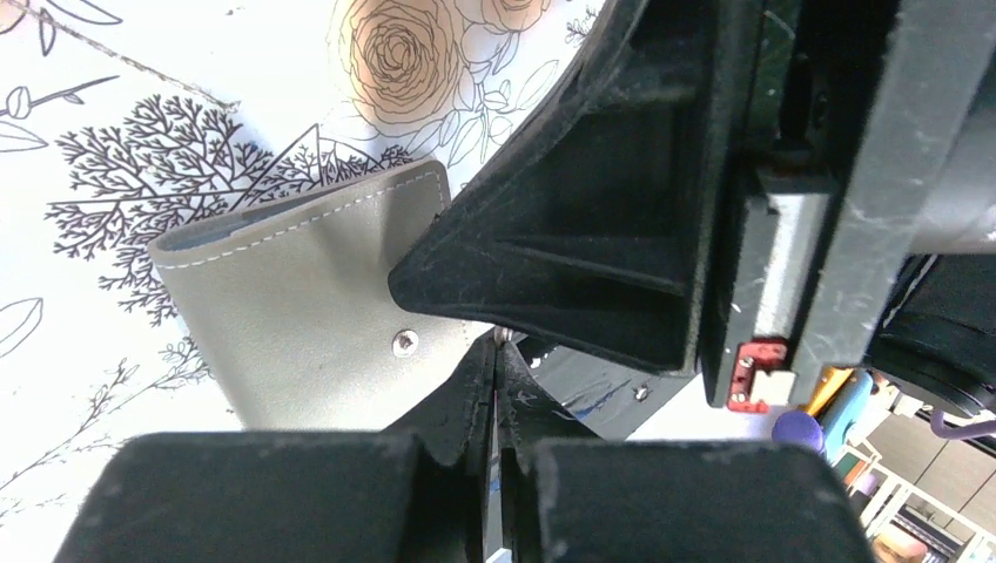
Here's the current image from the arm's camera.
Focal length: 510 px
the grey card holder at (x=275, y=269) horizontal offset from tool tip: left by 2.0 in
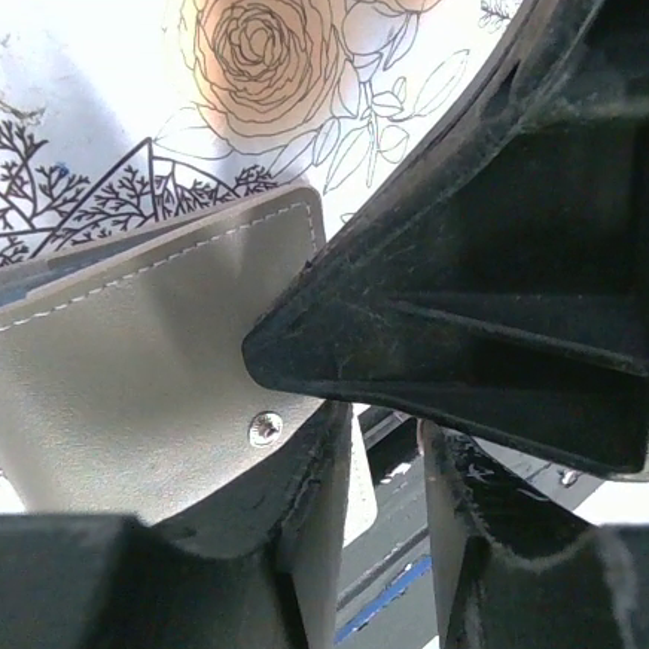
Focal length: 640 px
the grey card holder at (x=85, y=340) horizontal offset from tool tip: left by 2.0 in
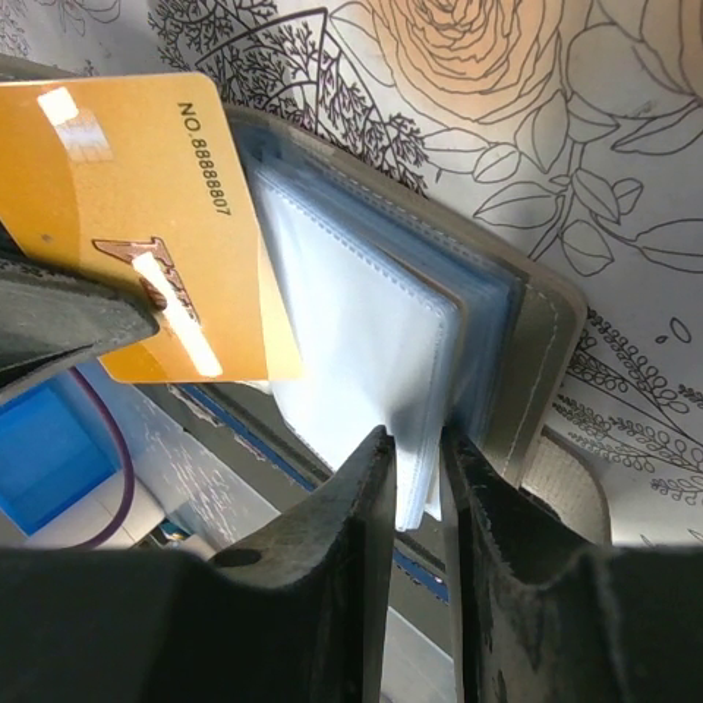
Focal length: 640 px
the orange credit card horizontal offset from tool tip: left by 2.4 in
